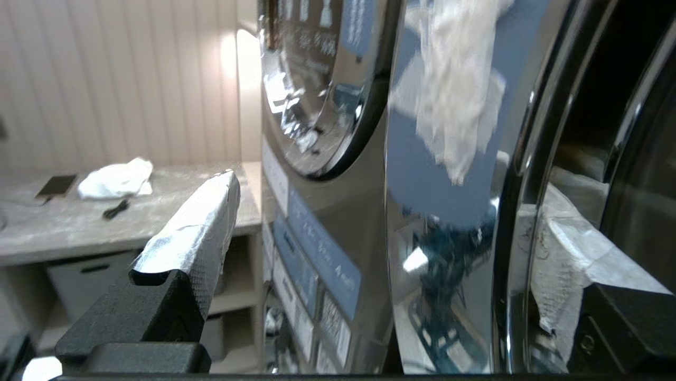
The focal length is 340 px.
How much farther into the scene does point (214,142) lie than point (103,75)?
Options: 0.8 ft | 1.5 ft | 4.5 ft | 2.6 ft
0.8 ft
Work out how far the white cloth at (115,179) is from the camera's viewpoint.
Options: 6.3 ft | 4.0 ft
4.0 ft
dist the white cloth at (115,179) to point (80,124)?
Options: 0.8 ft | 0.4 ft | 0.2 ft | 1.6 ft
0.8 ft
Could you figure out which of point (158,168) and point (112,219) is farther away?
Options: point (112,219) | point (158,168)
point (158,168)
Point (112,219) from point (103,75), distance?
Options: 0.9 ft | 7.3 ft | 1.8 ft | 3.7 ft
1.8 ft
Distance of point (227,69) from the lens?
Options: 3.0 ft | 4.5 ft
4.5 ft
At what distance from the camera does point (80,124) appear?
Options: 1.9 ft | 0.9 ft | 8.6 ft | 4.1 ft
4.1 ft
